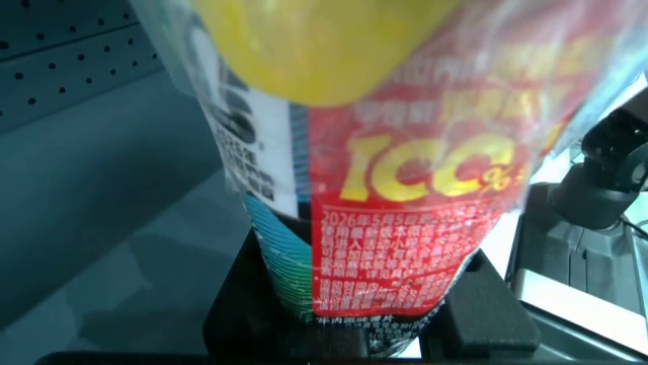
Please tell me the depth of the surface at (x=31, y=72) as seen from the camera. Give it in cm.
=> Depth: 27.0 cm.
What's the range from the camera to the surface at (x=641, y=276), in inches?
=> The depth is 15.8 in.
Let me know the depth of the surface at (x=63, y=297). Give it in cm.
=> Approximately 19.8 cm.
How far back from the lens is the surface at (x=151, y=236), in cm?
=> The depth is 24.1 cm.
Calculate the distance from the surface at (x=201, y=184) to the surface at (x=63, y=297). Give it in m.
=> Just about 0.125 m.
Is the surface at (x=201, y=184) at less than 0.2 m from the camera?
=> no
